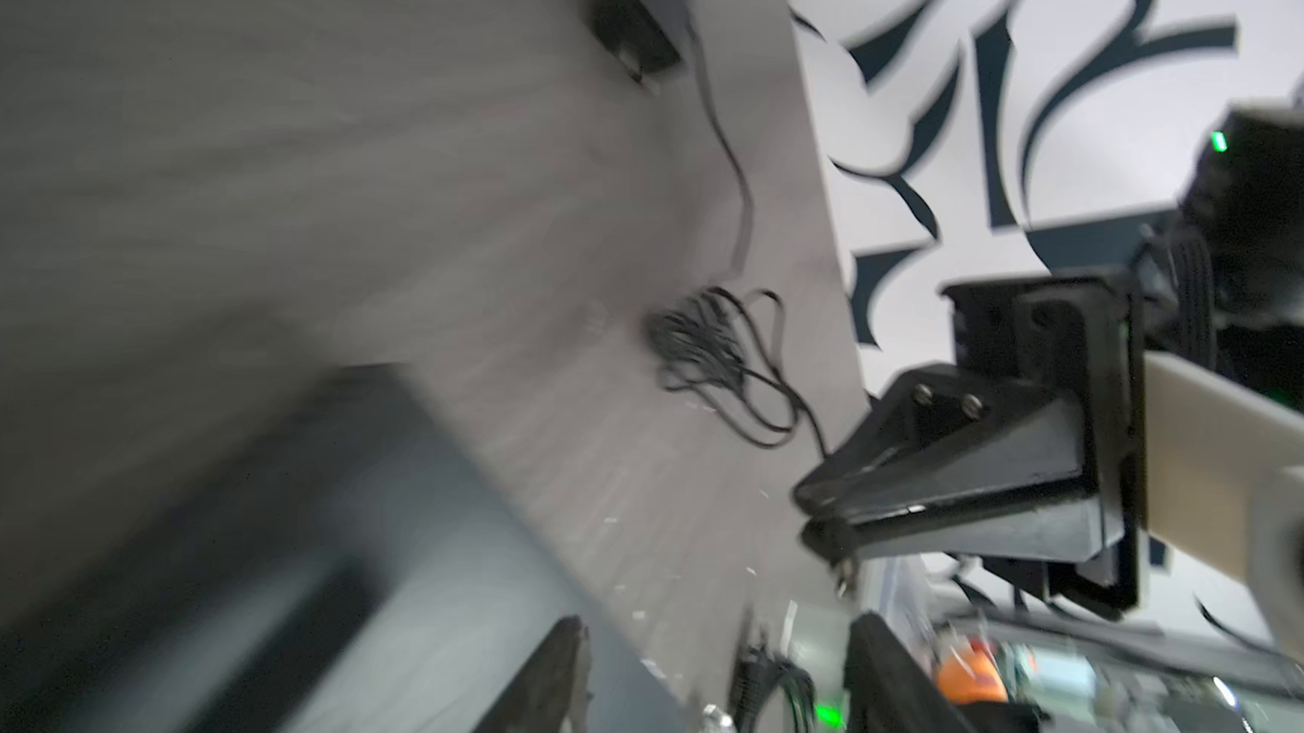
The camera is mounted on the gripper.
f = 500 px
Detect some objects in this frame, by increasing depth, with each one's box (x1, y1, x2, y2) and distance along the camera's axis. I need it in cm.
- coiled black cable: [1128, 219, 1219, 370]; 16.9 cm
- coiled black cable: [643, 287, 829, 459]; 25.2 cm

